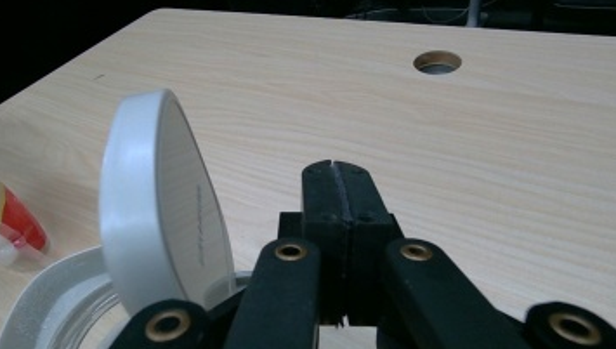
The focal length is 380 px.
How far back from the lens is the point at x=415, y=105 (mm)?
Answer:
The depth is 364 millimeters.
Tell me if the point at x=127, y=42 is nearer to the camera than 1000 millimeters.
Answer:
yes
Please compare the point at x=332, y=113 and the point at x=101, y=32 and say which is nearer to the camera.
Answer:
The point at x=332, y=113 is closer to the camera.
